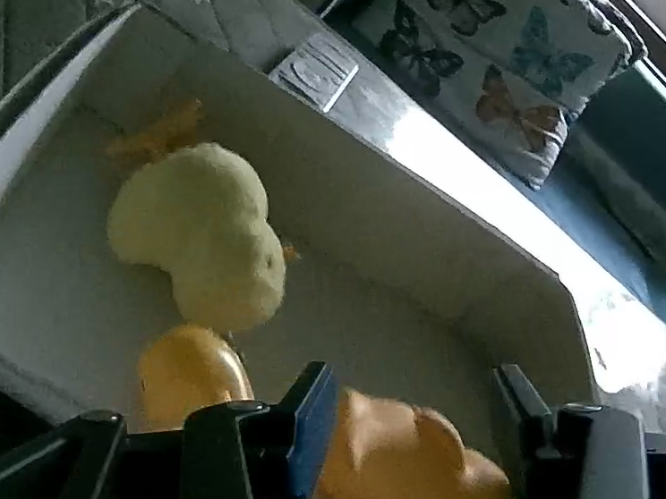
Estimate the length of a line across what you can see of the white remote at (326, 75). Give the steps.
Real size ≈ 4.8 cm
Edges: (295, 49), (345, 91)
Size in the image = sqrt((345 - 295)^2 + (91 - 49)^2) = 65 px
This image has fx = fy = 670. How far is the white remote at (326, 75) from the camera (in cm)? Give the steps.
Depth = focal length * real size / size in the image = 670 * 4.8 / 65 = 49.5 cm
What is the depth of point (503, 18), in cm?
155.3
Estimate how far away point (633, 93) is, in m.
1.827
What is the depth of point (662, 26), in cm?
241.1
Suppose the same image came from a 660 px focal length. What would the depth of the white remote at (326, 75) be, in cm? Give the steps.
Depth = focal length * real size / size in the image = 660 * 4.8 / 65 = 48.7 cm
